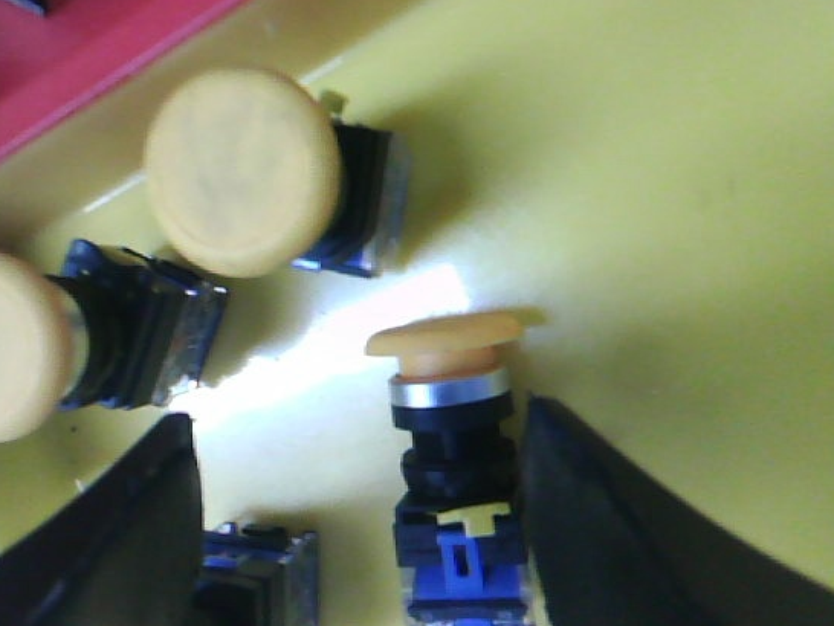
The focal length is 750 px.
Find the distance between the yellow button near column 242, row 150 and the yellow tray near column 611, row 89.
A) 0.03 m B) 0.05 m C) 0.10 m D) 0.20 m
C
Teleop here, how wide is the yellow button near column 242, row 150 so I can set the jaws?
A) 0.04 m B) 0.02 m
A
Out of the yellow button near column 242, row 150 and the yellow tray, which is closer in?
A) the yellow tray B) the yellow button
B
